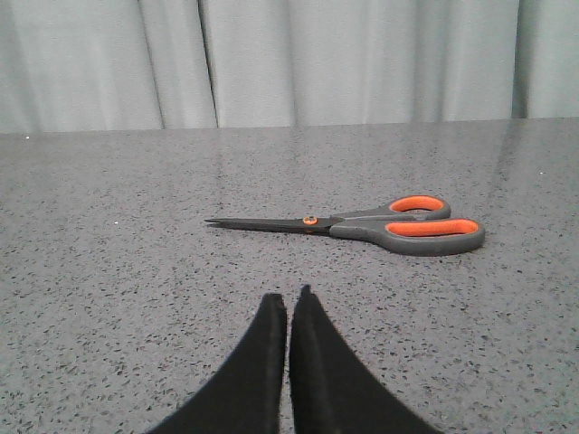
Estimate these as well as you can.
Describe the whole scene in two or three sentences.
A pair of scissors with grey and orange handles lies on a speckled grey surface, its dark blades pointing left. Behind the surface is a pale, vertically panelled or draped backdrop. A dark gripper tip pokes up from the bottom edge of the photo.
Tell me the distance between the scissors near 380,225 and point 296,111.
about 33.2 cm
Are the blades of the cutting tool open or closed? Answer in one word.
Closed
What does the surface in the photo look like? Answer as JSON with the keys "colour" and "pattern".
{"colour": "grey", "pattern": "speckled"}
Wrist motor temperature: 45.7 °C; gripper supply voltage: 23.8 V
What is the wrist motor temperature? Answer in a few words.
45.7 °C
